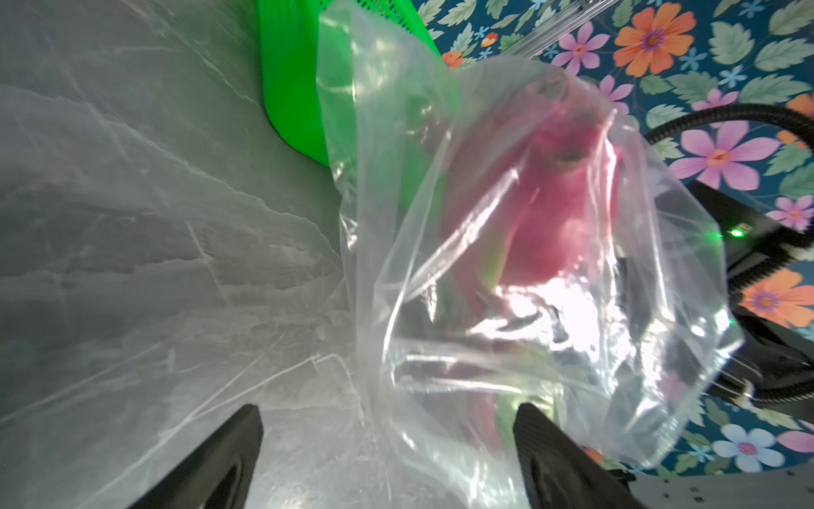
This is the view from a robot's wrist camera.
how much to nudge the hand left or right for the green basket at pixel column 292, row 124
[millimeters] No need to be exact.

81mm left.

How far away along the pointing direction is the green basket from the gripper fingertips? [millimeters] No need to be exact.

187mm.

